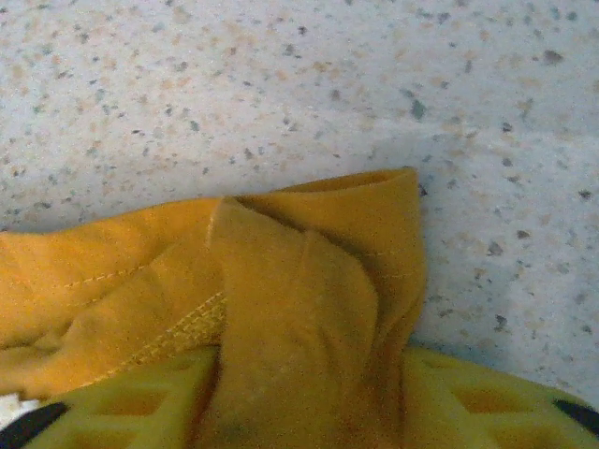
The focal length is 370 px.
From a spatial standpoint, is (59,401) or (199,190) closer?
(59,401)

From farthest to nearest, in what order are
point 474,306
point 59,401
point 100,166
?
point 100,166
point 474,306
point 59,401

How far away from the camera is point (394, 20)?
82 millimetres

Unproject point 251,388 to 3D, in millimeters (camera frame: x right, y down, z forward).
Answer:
(-10, 33, 74)

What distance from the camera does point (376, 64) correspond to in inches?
3.30

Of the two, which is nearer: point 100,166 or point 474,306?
point 474,306

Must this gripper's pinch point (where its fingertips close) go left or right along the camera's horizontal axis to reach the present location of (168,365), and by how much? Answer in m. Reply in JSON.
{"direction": "left", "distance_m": 0.030}

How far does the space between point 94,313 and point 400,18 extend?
103 mm

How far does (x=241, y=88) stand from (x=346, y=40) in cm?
2.8

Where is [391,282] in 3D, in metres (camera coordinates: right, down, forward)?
(0.020, 0.012, 0.081)

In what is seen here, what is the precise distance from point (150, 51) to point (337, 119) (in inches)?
2.16

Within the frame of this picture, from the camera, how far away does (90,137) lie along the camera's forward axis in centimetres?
10.7

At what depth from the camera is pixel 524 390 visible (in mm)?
66

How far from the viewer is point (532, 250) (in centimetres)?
8.1

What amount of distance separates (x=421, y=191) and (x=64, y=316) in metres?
0.10

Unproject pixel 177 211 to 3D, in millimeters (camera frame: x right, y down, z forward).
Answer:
(-31, -4, 91)

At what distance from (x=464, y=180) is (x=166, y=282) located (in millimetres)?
75

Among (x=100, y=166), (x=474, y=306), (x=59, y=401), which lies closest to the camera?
(x=59, y=401)

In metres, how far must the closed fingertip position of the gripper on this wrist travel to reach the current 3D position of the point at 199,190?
0.05

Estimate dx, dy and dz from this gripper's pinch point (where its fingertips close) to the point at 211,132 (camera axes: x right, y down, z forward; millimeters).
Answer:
(-25, -60, 4)

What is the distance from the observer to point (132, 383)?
0.07 m

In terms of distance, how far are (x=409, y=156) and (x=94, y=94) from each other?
9.0 cm

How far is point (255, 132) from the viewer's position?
0.307 feet

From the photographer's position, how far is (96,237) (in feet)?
0.32

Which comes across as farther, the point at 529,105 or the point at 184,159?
the point at 184,159

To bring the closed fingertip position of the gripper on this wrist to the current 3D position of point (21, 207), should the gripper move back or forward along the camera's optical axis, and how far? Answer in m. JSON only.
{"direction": "forward", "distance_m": 0.024}

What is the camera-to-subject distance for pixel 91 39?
102 mm
